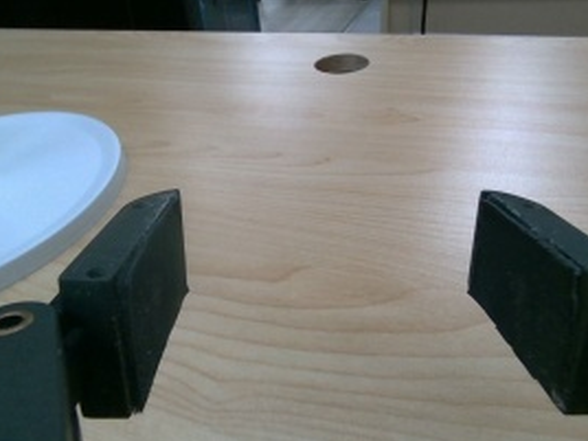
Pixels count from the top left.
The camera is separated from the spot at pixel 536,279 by 8 cm.
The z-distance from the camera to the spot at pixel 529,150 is 28 cm.
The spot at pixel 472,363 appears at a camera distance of 18 cm.
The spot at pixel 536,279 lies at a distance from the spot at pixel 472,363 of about 11 cm.
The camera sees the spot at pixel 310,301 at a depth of 21 cm.
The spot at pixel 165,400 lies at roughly 18 cm from the camera.
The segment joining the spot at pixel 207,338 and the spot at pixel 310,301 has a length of 5 cm.
